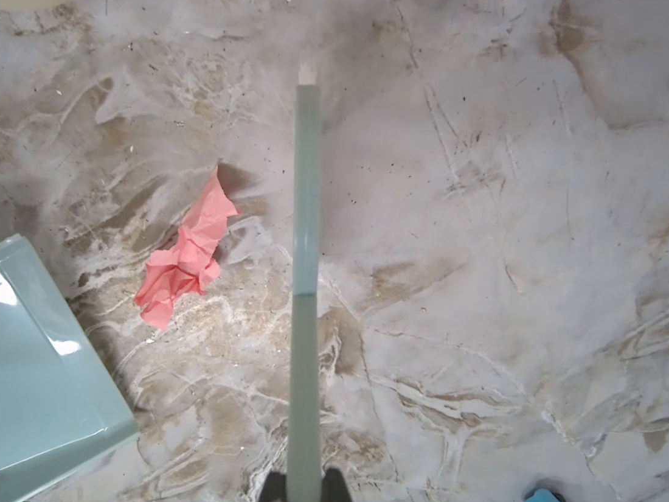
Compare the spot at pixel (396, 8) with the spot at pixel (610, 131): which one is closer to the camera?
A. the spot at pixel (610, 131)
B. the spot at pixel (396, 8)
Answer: B
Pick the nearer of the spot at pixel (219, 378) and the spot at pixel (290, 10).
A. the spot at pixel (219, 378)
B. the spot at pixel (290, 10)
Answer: B
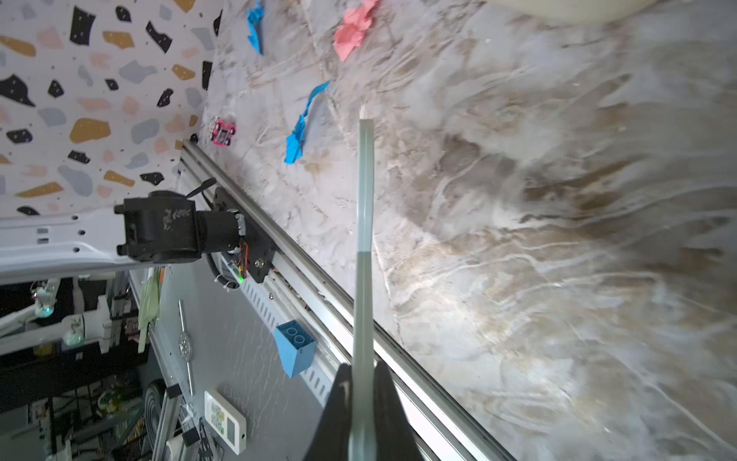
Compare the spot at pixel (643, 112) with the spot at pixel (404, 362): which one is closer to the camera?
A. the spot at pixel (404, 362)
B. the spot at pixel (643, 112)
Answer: B
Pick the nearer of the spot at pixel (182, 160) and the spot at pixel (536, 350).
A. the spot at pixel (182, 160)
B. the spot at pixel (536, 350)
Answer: B
